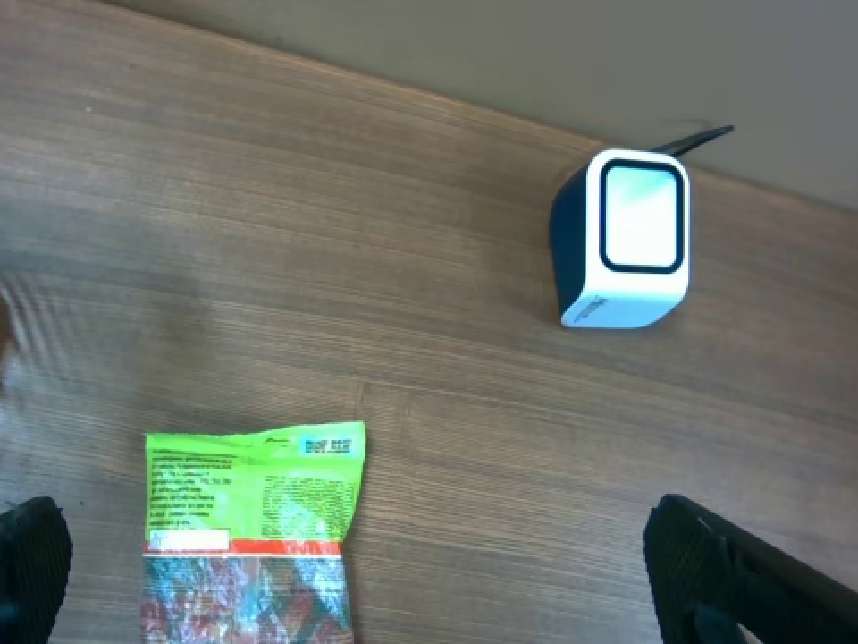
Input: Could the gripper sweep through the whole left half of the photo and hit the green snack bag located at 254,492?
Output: yes
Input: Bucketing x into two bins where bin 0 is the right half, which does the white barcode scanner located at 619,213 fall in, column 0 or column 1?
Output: column 0
